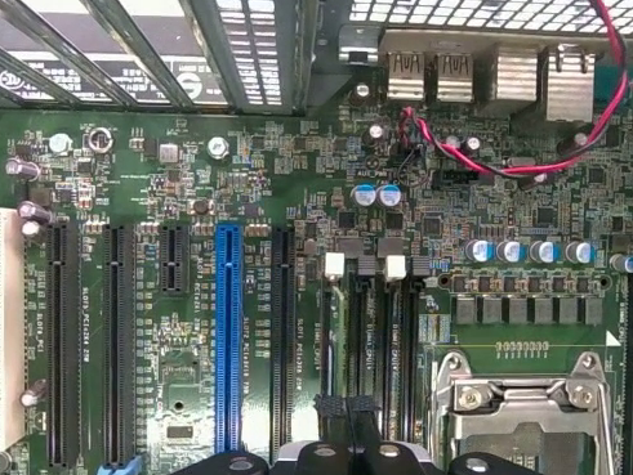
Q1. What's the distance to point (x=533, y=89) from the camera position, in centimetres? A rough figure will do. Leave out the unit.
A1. 17

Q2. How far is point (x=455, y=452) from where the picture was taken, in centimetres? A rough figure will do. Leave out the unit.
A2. 20

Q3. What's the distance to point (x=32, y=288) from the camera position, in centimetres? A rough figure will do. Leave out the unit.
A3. 19

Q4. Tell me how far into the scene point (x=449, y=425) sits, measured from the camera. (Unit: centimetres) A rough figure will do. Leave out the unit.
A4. 20

